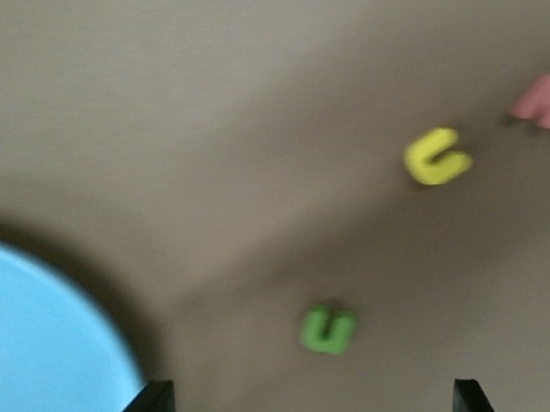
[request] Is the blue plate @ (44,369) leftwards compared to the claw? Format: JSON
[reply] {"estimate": true}
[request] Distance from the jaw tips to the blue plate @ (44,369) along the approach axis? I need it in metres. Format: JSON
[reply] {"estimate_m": 0.079}
